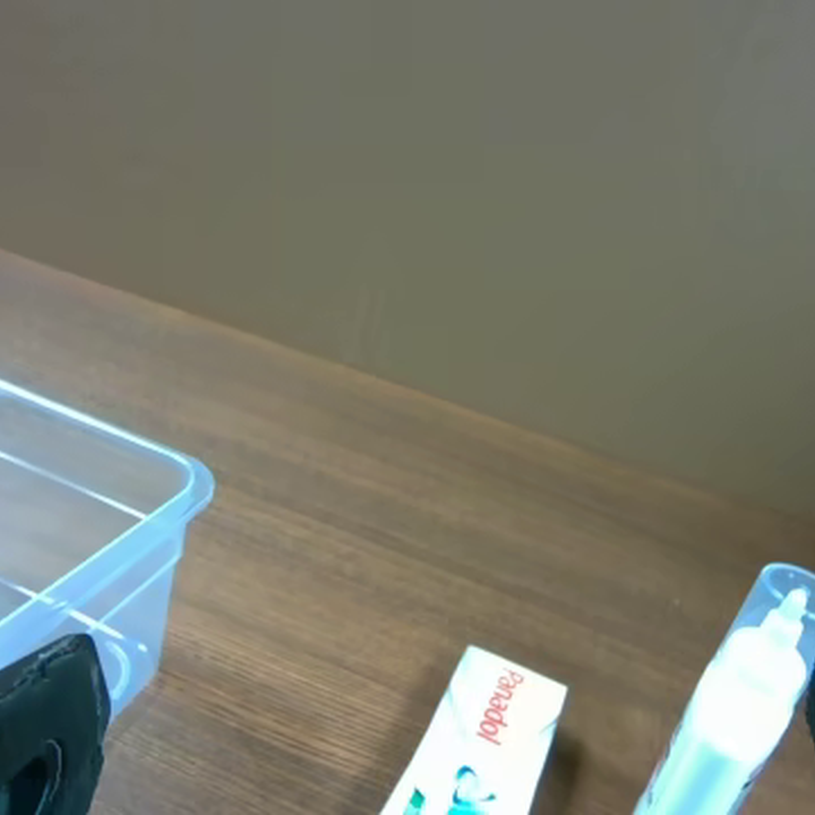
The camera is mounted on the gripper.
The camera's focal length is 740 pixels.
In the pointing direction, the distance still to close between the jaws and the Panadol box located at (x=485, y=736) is 0.144 meters.
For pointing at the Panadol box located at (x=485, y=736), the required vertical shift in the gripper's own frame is down.
